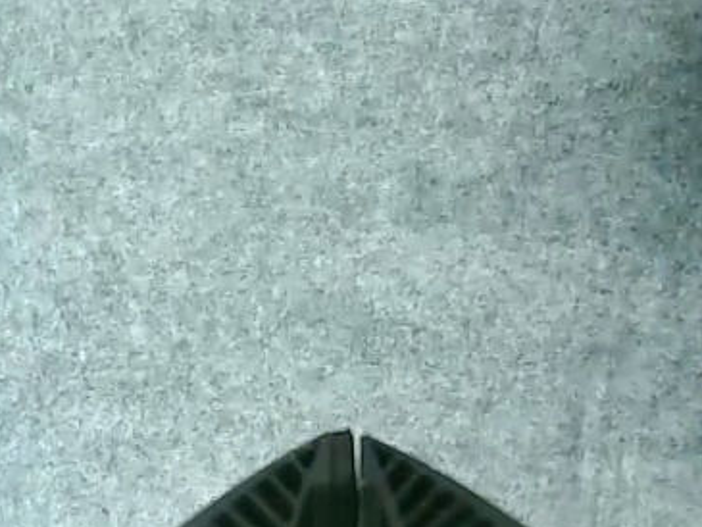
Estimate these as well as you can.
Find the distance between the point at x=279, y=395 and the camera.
It's 27.0 cm away.

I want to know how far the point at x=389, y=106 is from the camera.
I'd estimate 26.0 cm.

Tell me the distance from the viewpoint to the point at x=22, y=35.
That's 28.5 cm.

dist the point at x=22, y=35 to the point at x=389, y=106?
Roughly 12.0 cm.

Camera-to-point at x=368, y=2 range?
26.1 cm.

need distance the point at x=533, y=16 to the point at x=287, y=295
Around 11.0 cm.

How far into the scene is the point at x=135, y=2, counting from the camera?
27.6 cm.

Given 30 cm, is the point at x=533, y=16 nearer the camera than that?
yes

